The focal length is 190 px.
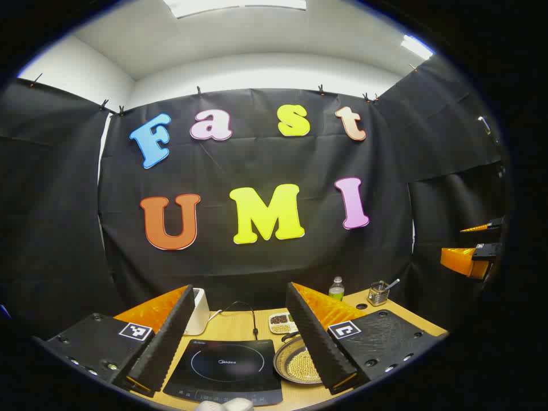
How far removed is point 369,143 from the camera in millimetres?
888

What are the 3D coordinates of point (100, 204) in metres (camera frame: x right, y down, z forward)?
(-0.892, -0.011, 0.626)

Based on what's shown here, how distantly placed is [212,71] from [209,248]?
1.265m

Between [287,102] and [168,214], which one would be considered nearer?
[168,214]

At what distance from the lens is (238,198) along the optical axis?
2.570ft

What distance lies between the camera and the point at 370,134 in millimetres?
895

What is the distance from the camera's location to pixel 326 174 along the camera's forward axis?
0.861 m

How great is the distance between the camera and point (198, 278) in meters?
0.716

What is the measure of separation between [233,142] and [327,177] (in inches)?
19.24

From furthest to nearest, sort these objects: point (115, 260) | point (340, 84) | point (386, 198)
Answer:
point (340, 84) → point (386, 198) → point (115, 260)

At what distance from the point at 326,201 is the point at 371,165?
0.362 m

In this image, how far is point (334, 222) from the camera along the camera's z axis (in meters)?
0.853

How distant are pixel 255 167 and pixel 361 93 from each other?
108.9 cm

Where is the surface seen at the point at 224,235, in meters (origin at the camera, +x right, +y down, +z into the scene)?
(-0.212, 0.149, 0.760)

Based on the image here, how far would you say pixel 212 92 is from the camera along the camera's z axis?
2.598 ft

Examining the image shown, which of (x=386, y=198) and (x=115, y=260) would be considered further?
(x=386, y=198)

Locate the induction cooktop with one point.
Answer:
(225,368)

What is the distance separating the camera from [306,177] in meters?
0.849
